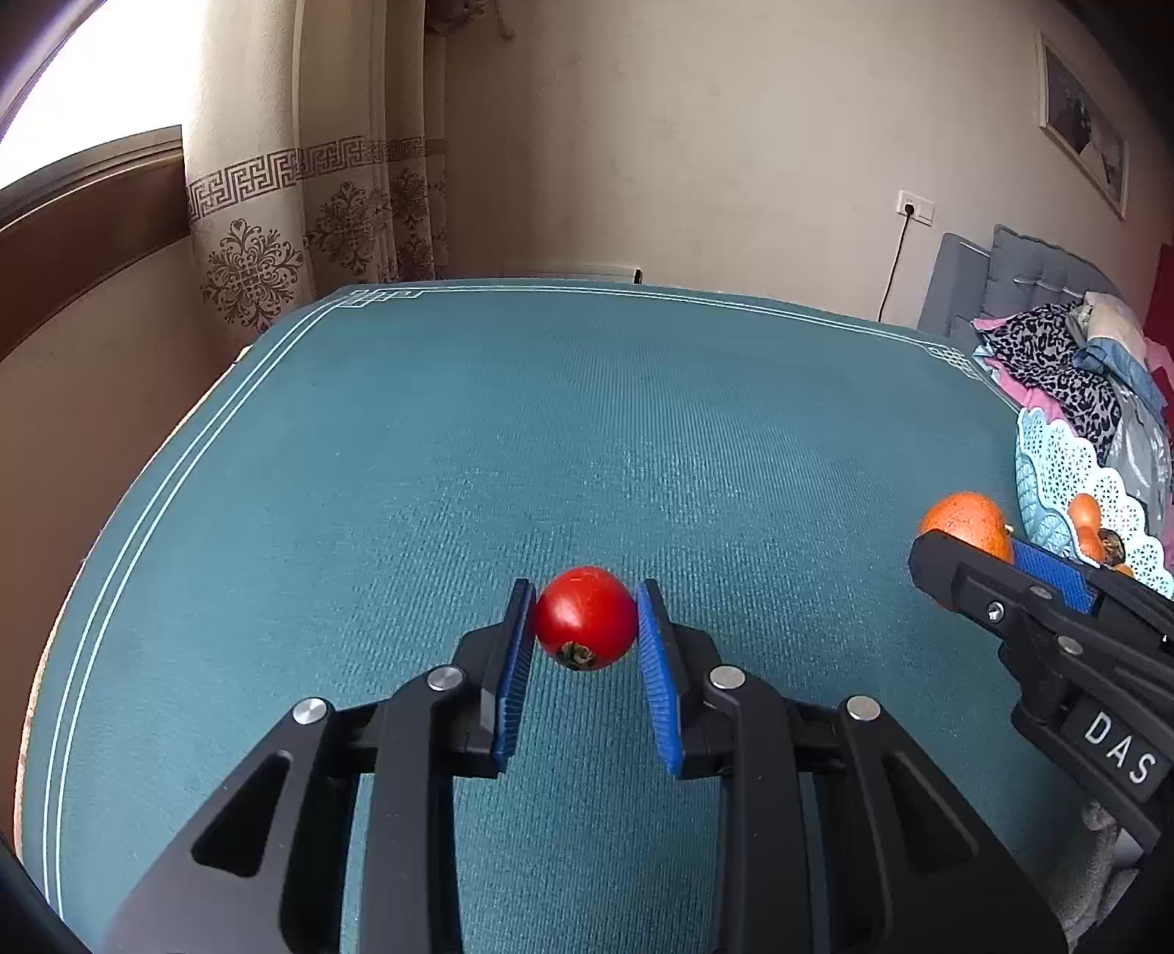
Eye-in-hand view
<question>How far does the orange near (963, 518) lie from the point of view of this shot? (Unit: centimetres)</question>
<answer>The camera is 10.1 centimetres from the orange near (963, 518).</answer>
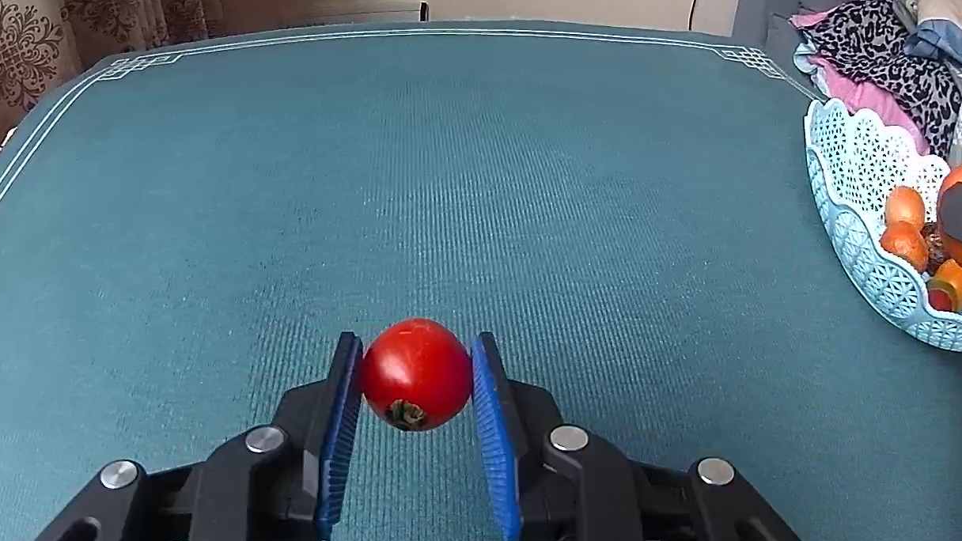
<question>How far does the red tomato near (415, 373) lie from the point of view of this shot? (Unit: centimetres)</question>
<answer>The camera is 11.2 centimetres from the red tomato near (415, 373).</answer>
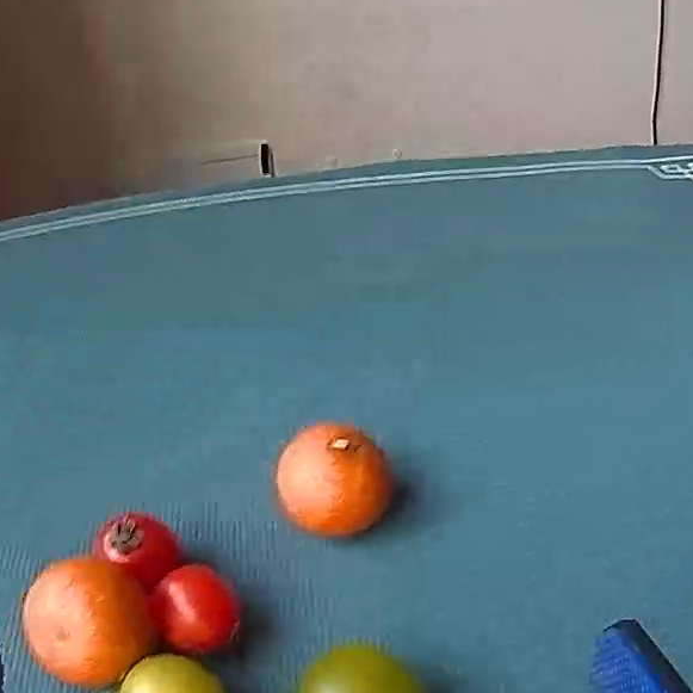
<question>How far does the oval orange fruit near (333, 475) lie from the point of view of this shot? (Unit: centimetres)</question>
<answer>The camera is 23.9 centimetres from the oval orange fruit near (333, 475).</answer>
